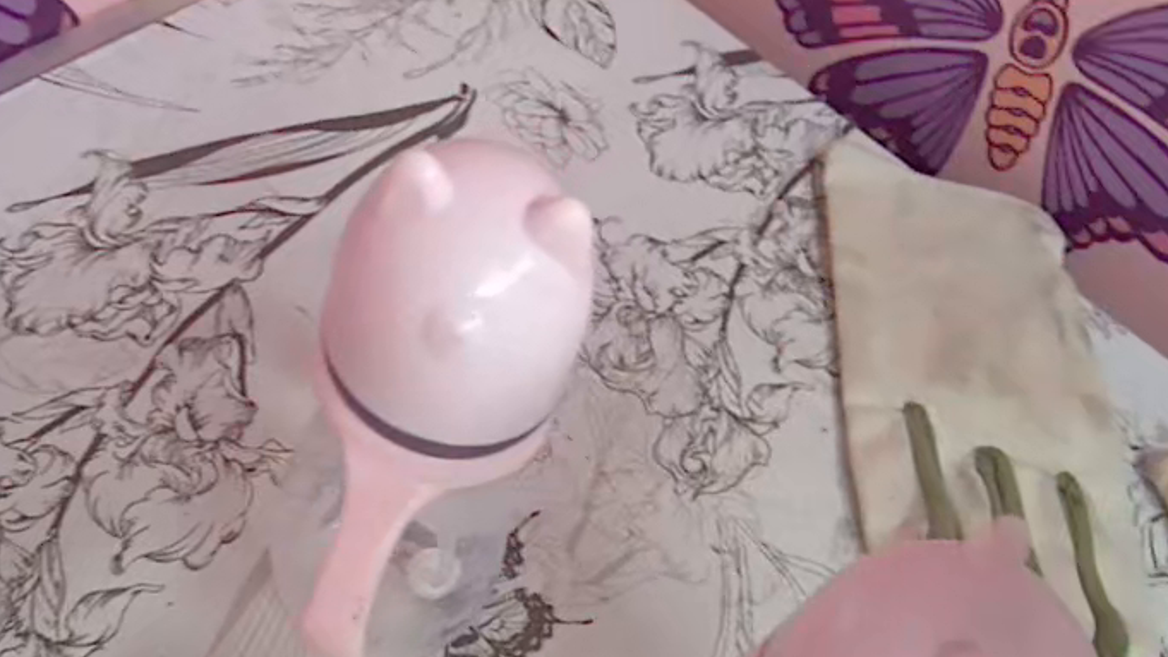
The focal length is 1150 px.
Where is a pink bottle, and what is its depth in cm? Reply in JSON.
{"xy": [465, 259], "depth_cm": 26.6}
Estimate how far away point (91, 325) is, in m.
0.455
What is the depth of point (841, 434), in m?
0.507
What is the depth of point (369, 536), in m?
0.306
